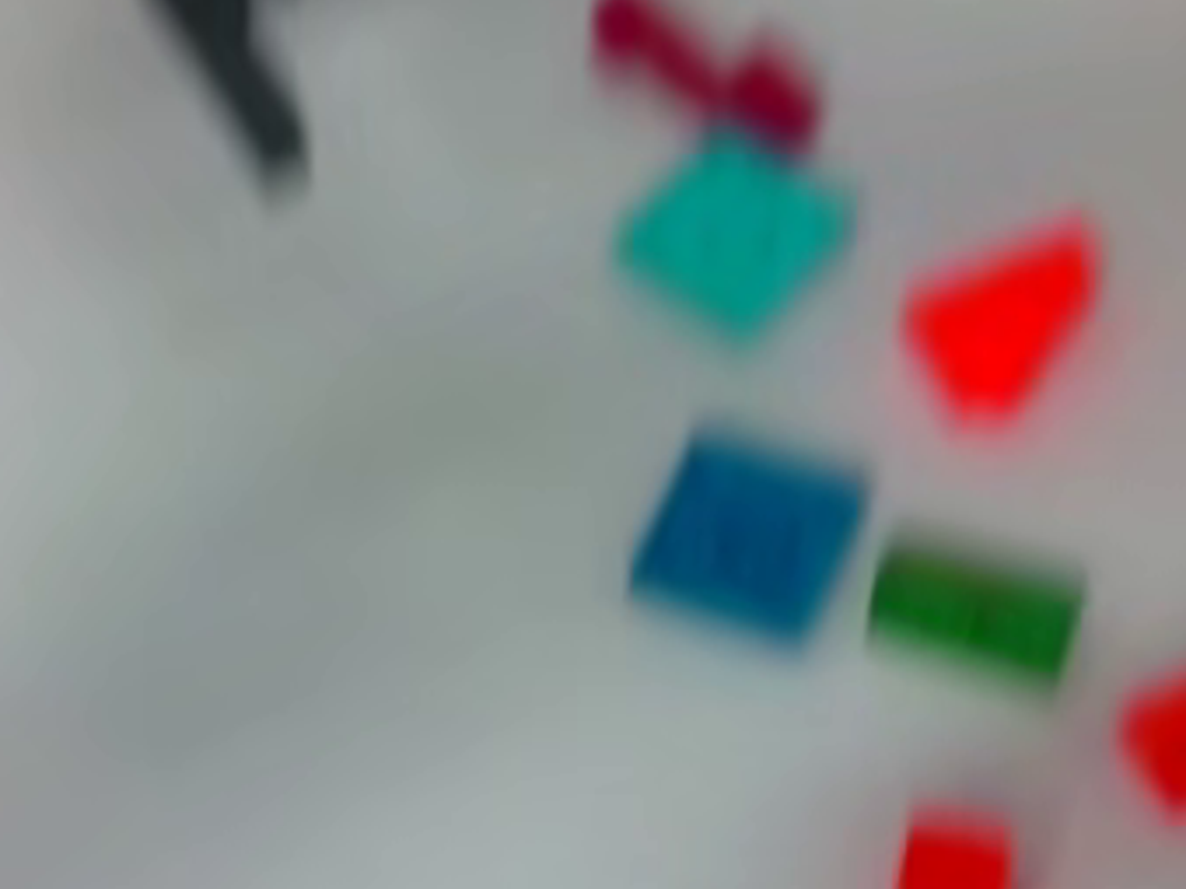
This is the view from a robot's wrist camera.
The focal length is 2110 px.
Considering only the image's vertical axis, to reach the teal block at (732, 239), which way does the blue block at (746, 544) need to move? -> Up
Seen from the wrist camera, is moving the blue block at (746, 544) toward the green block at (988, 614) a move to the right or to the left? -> Right
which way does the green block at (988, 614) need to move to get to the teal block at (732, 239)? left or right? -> Left
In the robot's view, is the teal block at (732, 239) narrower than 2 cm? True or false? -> False
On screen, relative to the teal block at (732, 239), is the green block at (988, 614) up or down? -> Down
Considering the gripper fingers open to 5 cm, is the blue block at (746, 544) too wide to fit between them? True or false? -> False
